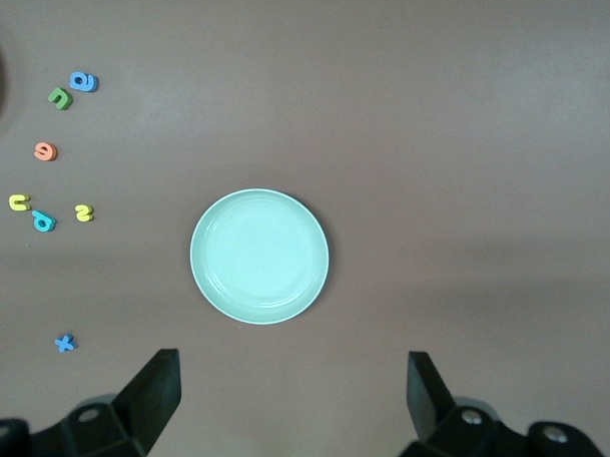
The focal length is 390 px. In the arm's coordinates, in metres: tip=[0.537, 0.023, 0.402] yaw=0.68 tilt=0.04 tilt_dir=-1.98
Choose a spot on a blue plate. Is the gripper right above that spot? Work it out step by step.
Blue plate: pixel (258, 253)
Going straight down, the gripper lands at: (323, 222)
Gap right in the picture: about -0.096 m
Gap up in the picture: about -0.046 m
Picture right, in the arm's axes = (cos(yaw), sin(yaw)) = (cos(0.68), sin(0.68)) = (0.778, 0.629)
Picture up, in the arm's axes = (-sin(yaw), cos(yaw)) = (-0.629, 0.778)
Move = gap right * picture right + gap up * picture up = -0.096 * (0.778, 0.629) + (-0.046) * (-0.629, 0.778) = (-0.046, -0.096) m
Target = tip + move = (0.537, 0.023) + (-0.046, -0.096) = (0.491, -0.073) m
Length of the move = sqrt((-0.046)^2 + (-0.096)^2) = 0.106 m
Lined up (within 0.02 m)? 0.106 >= 0.02, so no
